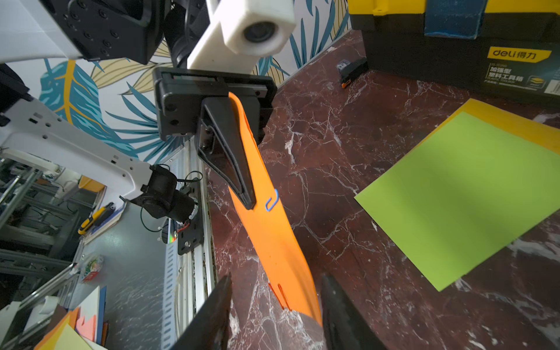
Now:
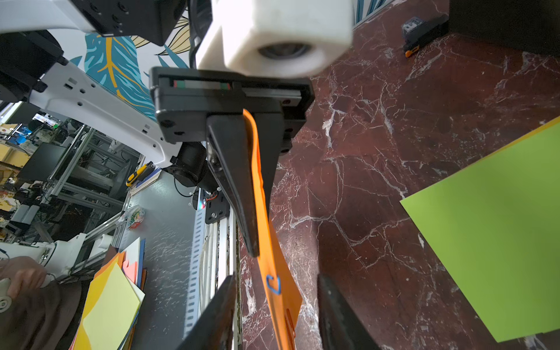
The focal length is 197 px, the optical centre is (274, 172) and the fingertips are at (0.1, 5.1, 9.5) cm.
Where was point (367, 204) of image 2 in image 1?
[329, 205]
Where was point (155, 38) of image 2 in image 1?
[141, 60]
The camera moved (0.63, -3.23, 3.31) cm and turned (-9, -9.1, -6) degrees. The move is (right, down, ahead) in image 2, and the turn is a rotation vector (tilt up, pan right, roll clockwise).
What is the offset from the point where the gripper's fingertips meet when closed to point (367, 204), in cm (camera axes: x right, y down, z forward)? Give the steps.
Same point in image 1: (329, 205)
Lens distortion: small
Corrected for the turn = (329, 205) rotated by (9, 9.1, 6) degrees = (361, 182)
Parallax in y = 182 − 204 = -22 px
Pixels from centre = 182 − 172 = 10 px
Depth = (focal length × move down − pixels from centre × move ahead) / parallax = (197 × (-3.23) − 10 × 3.31) / (-22) = (-636.31 − 33.1) / (-22) = -669.41 / (-22) = 30.4 cm
Right of the camera ≈ 14.3 cm
Down from the camera ≈ 4.7 cm
Offset = (right, down, depth) − fingertips = (14.3, 4.7, 30.4) − (0.1, 5.1, 9.5) = (14.2, -0.4, 20.9) cm
Is that point where the fingertips would close? no
